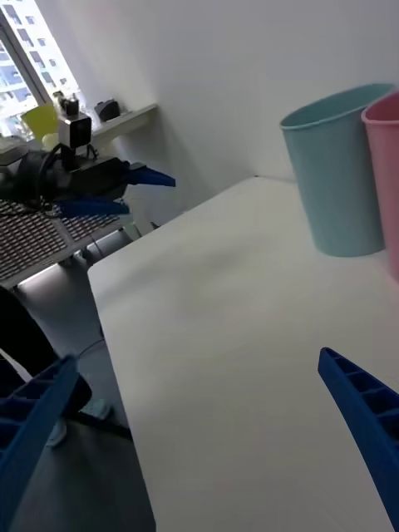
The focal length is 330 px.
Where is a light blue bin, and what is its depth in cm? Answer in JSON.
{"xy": [328, 152], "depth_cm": 43.8}
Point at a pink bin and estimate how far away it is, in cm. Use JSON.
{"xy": [381, 122], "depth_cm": 32.2}
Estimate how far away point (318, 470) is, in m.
0.288
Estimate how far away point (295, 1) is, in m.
0.609
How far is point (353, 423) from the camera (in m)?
0.108
